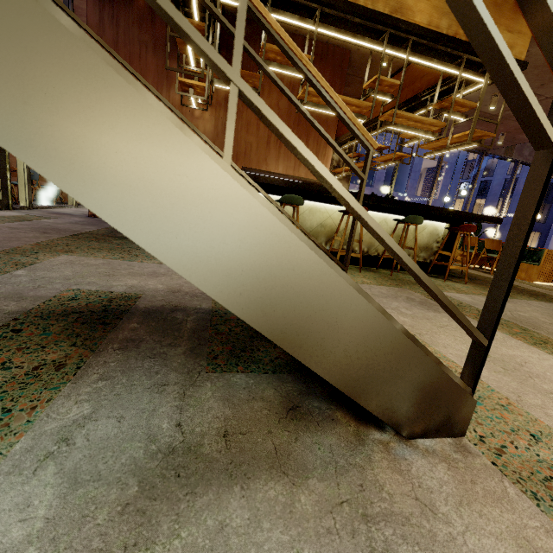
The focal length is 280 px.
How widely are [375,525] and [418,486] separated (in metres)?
0.22

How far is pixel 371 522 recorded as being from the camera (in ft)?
2.35

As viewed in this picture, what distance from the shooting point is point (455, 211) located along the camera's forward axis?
4.66 metres

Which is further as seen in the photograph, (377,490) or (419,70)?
(419,70)

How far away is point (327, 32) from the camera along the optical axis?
13.8 feet

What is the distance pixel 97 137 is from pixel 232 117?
0.30 meters

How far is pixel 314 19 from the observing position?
4.07m

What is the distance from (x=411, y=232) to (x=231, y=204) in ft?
17.2

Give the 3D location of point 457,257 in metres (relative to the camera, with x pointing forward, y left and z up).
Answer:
(8.54, -5.59, 0.60)

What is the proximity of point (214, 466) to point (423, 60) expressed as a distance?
6.13 m

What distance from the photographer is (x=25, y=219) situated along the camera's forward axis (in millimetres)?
4648

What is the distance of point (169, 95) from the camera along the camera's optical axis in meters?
6.00

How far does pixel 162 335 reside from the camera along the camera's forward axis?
1502mm

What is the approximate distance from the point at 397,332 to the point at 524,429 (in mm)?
867

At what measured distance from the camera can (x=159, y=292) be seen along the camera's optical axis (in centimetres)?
215

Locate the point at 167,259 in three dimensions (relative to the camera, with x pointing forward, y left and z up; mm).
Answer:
(695, 275, 42)

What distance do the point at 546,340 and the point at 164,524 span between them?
10.3 ft

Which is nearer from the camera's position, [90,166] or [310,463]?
[90,166]

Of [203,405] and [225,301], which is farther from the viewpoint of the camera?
[203,405]

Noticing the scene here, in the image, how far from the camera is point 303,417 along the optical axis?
1.05m

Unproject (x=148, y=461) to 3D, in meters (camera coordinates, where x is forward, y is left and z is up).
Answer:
(0.79, 0.37, -0.53)

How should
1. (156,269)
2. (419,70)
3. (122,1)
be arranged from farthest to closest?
(419,70), (122,1), (156,269)

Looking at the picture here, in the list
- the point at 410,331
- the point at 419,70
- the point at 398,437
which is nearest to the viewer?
the point at 398,437
